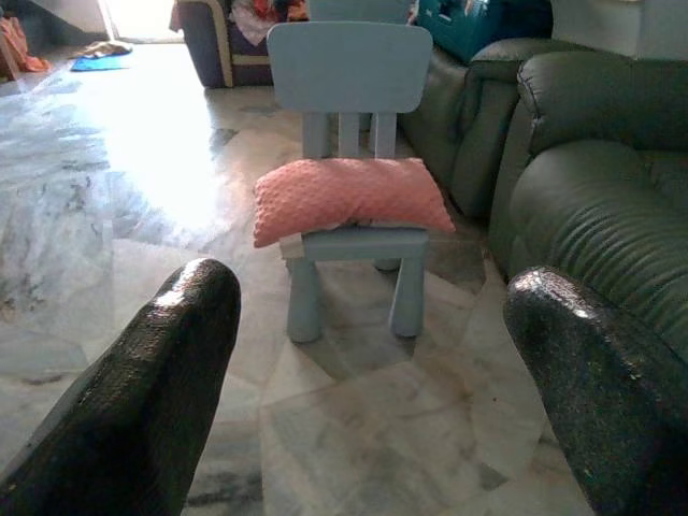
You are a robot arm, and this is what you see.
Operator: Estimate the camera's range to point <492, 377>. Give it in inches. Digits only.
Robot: 40.8
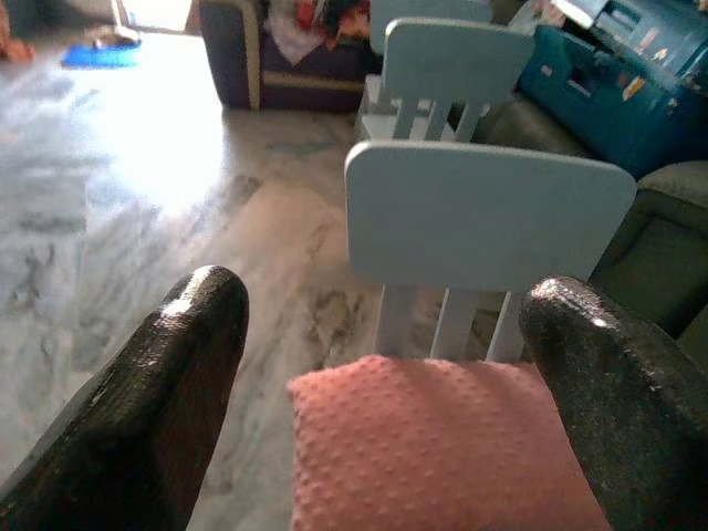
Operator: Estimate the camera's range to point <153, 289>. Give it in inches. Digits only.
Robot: 46.1
